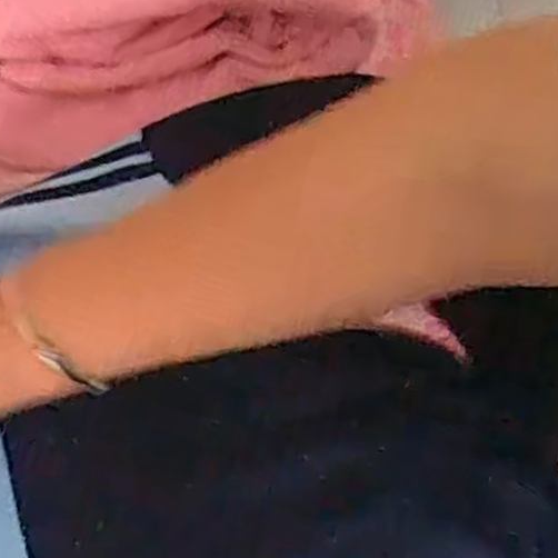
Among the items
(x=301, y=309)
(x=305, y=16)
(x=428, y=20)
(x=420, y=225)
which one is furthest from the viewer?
(x=428, y=20)

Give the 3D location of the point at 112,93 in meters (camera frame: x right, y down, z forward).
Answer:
(-0.095, -0.106, 0.496)

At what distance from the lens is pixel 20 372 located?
36.2cm

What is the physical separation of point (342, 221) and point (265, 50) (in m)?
0.213

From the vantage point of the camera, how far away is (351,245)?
0.329 metres

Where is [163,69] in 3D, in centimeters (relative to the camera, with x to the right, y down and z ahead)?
(-6.6, -12.0, 49.6)

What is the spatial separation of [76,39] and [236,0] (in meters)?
0.092

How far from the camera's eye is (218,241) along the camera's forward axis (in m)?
0.338

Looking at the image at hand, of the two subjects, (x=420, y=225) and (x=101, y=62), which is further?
(x=101, y=62)

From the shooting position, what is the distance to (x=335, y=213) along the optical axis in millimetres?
324

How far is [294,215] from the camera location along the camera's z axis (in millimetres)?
326

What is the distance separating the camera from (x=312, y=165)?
1.103 ft

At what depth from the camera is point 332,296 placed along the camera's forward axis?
345mm

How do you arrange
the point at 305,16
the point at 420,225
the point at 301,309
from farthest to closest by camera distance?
the point at 305,16, the point at 301,309, the point at 420,225

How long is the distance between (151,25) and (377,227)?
0.752ft

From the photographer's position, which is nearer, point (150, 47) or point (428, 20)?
point (150, 47)

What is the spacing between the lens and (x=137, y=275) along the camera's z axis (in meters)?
0.350

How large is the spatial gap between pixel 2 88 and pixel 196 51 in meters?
0.109

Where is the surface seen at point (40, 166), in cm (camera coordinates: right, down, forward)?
(-13.4, -6.4, 49.1)

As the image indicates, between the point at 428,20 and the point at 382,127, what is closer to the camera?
the point at 382,127

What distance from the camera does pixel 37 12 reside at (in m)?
0.480

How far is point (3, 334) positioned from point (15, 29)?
201 millimetres
